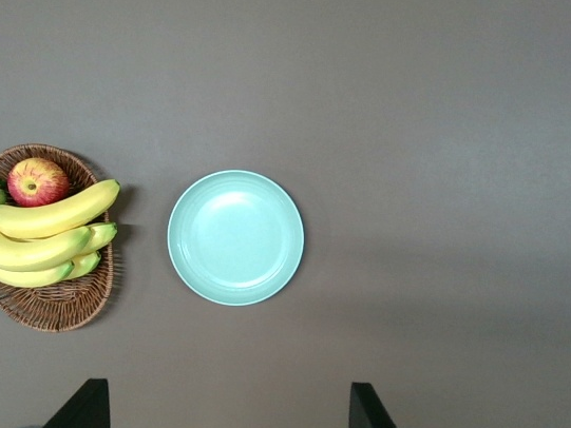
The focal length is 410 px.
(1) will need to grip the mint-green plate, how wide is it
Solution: 19.8 cm
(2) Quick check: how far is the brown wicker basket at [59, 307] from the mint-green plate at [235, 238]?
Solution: 29.8 cm
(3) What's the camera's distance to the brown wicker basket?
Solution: 63.8 cm
